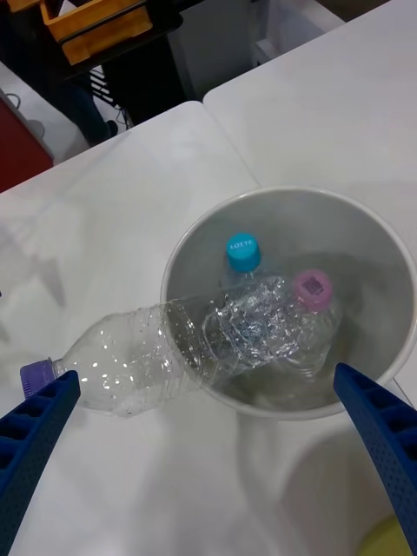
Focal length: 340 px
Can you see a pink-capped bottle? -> yes
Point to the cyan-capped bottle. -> column 242, row 253
